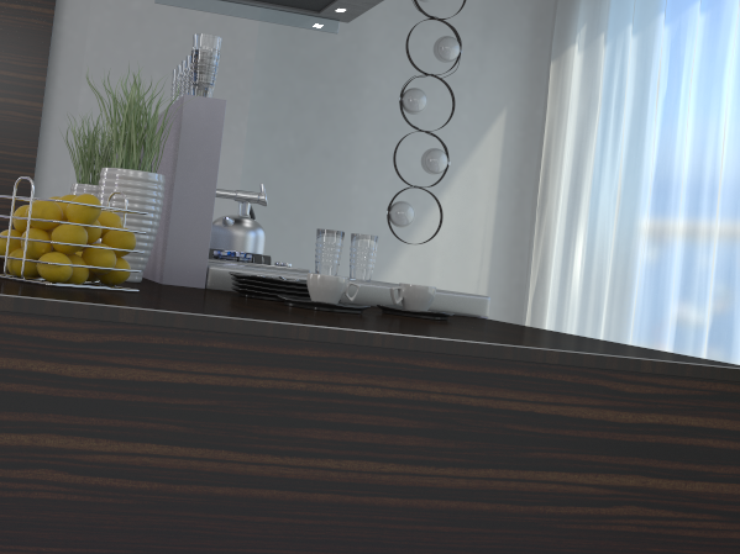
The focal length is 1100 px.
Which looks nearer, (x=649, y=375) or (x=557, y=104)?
(x=649, y=375)

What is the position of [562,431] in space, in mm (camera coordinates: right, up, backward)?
(279, -224, -1629)

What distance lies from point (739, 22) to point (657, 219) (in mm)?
1107

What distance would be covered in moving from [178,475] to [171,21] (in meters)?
4.76

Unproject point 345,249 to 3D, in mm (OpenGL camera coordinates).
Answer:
(-162, 177, -7105)

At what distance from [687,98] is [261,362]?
15.9ft

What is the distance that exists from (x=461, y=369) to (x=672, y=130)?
184 inches

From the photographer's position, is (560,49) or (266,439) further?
(560,49)

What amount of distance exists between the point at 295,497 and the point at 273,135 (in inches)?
220

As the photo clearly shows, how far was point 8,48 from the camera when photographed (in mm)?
5524

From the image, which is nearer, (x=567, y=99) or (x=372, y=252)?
(x=372, y=252)

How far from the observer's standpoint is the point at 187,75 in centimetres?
266

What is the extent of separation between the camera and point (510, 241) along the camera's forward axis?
294 inches

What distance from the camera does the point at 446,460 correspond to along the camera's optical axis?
157 centimetres

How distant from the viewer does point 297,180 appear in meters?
6.98

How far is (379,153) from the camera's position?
715 centimetres

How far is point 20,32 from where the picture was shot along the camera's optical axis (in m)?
5.54

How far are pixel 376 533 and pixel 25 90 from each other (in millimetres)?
4595

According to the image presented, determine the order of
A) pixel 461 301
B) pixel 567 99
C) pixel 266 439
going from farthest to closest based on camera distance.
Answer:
pixel 567 99 > pixel 461 301 > pixel 266 439

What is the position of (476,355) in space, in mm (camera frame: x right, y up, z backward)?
(151, -112, -1585)

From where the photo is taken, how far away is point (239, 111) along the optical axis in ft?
19.6

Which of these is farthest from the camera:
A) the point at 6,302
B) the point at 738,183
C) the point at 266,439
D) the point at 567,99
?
the point at 567,99

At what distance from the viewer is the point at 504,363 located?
160 centimetres
